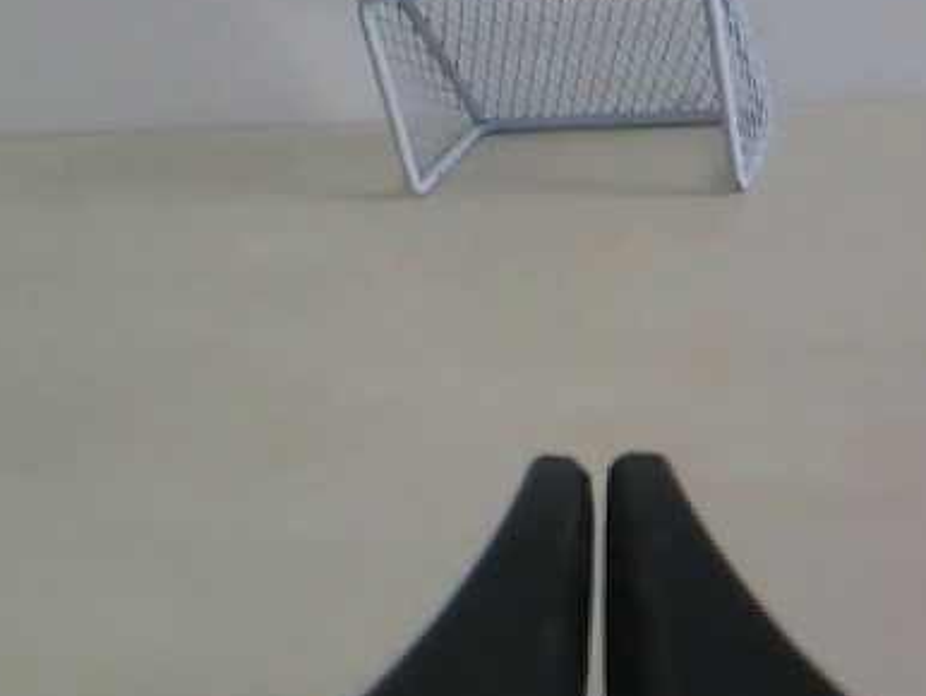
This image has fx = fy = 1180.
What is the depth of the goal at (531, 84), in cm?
66.3
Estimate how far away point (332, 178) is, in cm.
75.0
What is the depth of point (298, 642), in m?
0.404
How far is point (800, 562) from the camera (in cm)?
39.1
